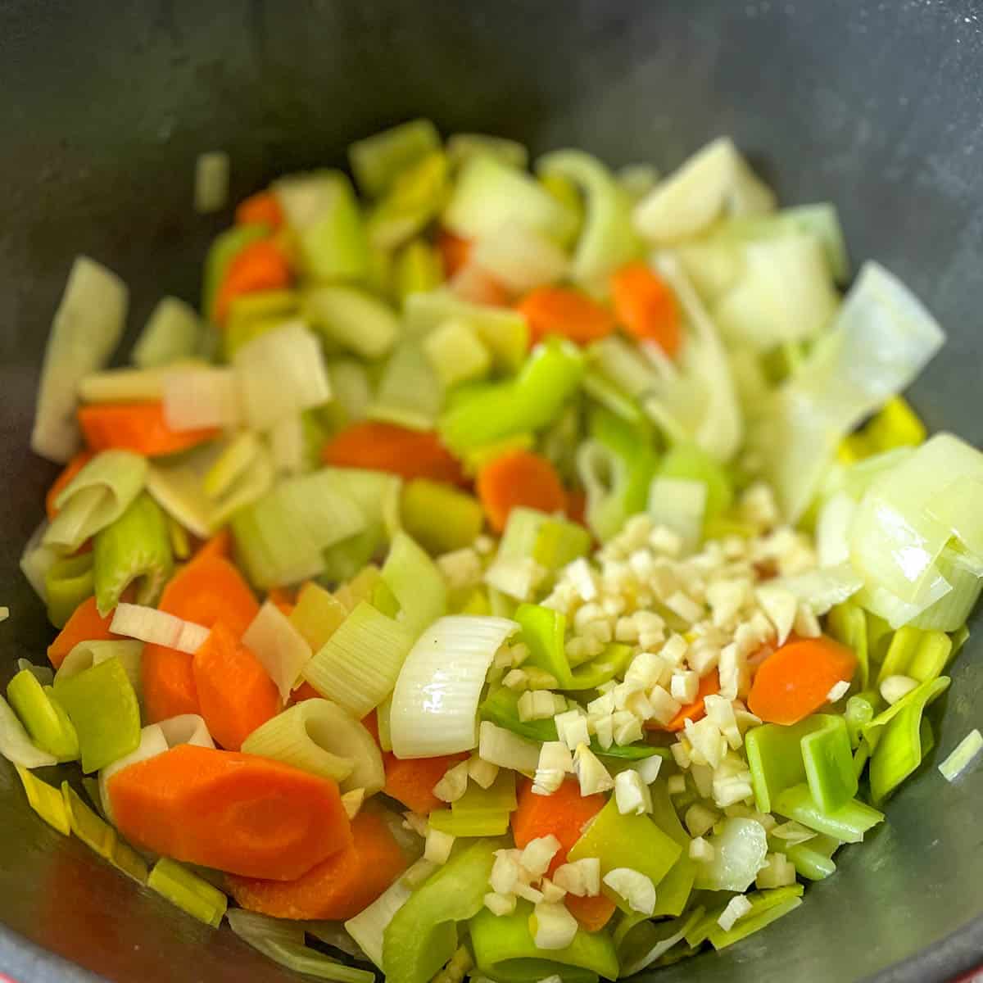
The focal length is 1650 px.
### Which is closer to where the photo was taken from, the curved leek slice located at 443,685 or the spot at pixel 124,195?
The curved leek slice located at 443,685

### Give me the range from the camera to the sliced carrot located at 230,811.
28.1 centimeters

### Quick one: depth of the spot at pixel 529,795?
29.2 centimeters

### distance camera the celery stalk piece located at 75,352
34.4 centimeters

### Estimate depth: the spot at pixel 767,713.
29.6 centimeters

